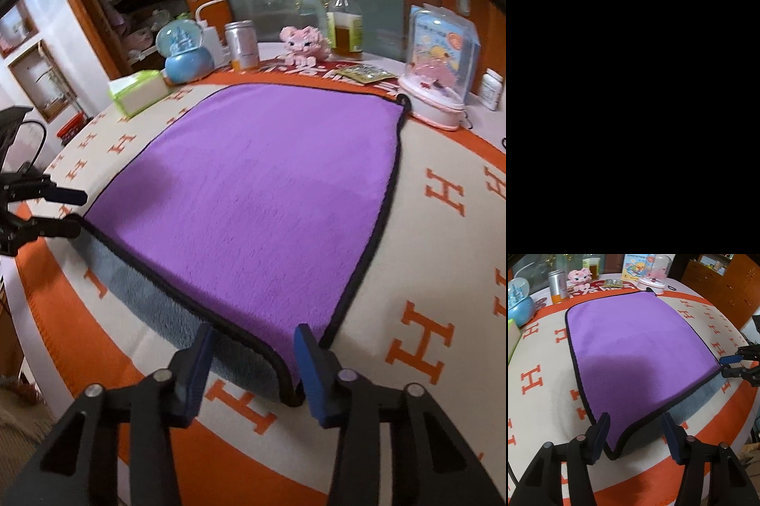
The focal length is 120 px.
### Is the orange-and-cream H-patterned cloth seen at (538, 362) less than 30 centimeters away from where the picture was taken? (Y/N)
Y

### Is pixel (626, 448) or is pixel (719, 314) the farther one from the camera?
pixel (719, 314)

### Work out how far pixel (686, 459) is from the camera's viewpoint. Give it in cm. Number only.
5.8

### Which is farther from the spot the photo was taken from, pixel (538, 363) or pixel (605, 480)?
pixel (538, 363)

### What's the distance from my viewpoint to pixel (608, 352)? Give it in cm. Number only.
18.4

### need distance the orange-and-cream H-patterned cloth seen at (538, 362) to pixel (686, 459)
Give it in cm. Number only.
23.9

### i need the depth for pixel (681, 448)
Give it in cm. Number only.
6.6

### Report the point-to-point distance between pixel (538, 363) and pixel (681, 448). Give it in cm. Number only.
23.1

